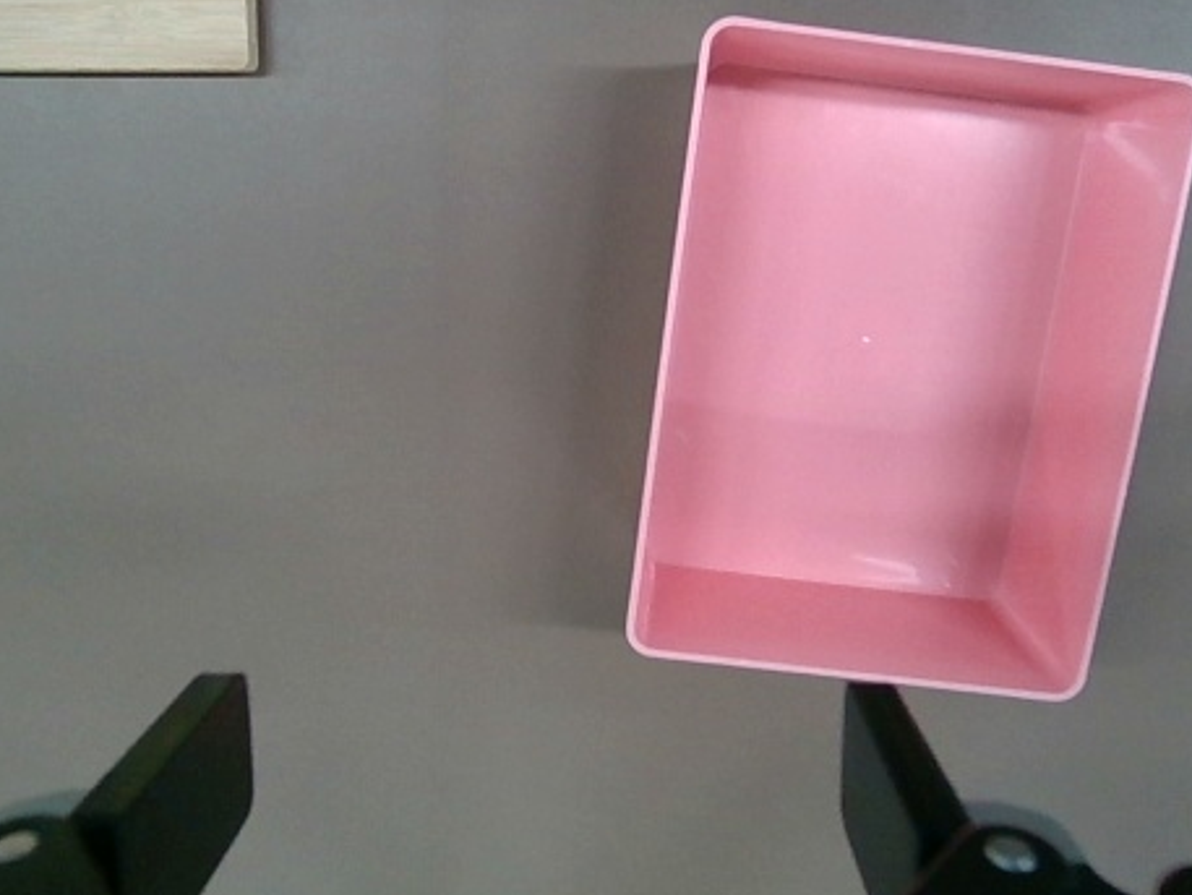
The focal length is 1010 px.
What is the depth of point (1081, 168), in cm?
57.1
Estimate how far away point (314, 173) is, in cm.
58.0
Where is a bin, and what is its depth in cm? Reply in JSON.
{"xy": [955, 53], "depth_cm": 47.9}
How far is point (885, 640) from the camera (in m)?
0.556
